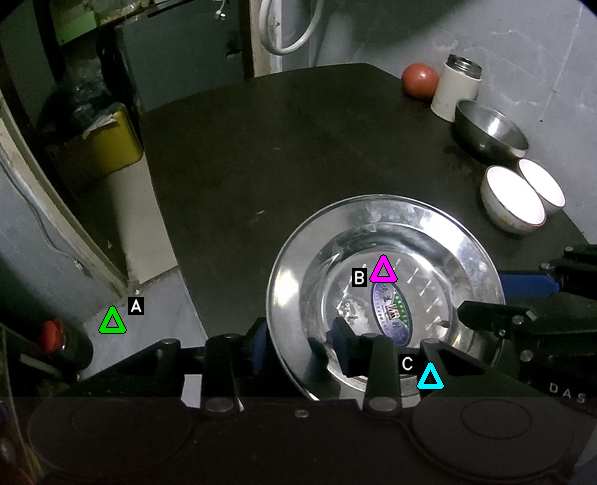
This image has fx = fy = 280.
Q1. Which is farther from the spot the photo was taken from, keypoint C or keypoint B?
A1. Keypoint B.

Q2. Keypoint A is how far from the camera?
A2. 0.912 metres.

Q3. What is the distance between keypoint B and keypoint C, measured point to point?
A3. 0.121 metres.

